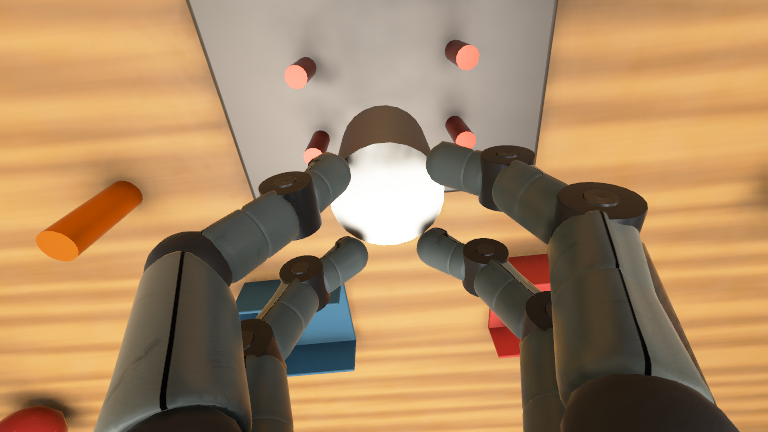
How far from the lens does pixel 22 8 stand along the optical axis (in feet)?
0.87

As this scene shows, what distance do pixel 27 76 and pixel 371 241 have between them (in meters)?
0.35

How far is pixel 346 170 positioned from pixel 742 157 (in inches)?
17.35

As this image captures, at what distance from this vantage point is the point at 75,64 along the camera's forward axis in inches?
11.27

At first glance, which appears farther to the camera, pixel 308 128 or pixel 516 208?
pixel 308 128

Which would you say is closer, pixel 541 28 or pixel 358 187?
pixel 358 187

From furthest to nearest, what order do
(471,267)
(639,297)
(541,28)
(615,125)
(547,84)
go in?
(615,125)
(547,84)
(541,28)
(471,267)
(639,297)

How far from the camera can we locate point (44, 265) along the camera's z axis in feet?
1.29

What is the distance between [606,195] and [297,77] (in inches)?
8.57

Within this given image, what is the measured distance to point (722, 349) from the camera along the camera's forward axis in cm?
50.7

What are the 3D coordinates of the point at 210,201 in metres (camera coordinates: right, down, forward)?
(-0.180, -0.015, 0.356)

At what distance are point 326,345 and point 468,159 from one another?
41.7 centimetres

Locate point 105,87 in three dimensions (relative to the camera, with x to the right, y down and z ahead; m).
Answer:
(-0.241, -0.111, 0.296)

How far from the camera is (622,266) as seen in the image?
0.06m

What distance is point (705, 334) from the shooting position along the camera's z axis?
19.22 inches

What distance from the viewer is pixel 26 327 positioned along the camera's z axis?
445 millimetres

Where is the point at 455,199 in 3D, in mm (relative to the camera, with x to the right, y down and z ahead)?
(76, -17, 363)

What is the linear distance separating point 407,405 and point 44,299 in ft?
1.71

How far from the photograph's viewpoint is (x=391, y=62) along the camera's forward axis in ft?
0.91

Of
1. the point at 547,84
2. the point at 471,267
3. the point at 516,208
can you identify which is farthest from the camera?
the point at 547,84

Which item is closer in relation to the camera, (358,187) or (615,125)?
(358,187)

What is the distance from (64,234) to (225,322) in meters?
0.30

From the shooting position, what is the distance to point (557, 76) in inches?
11.87
